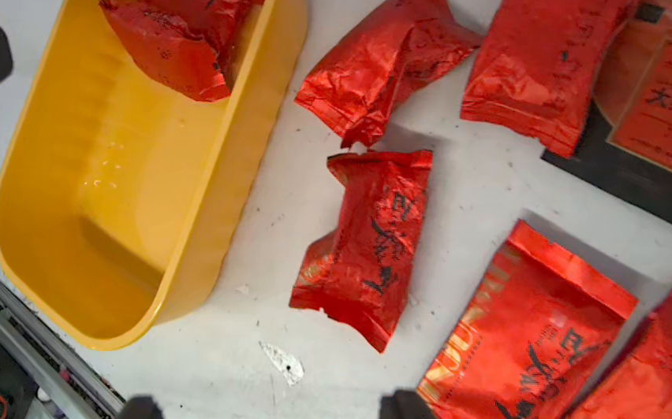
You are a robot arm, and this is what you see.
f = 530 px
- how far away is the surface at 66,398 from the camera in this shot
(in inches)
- Roughly 15.2 in from the viewpoint.
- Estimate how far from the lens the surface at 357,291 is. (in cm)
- Roughly 26.9 cm.
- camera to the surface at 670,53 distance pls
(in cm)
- About 25.2 cm.
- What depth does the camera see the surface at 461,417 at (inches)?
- It's roughly 10.6 in from the lens.
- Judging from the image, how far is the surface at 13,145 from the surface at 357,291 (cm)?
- I'd say 24.5 cm.
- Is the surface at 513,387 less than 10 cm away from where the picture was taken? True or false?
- false
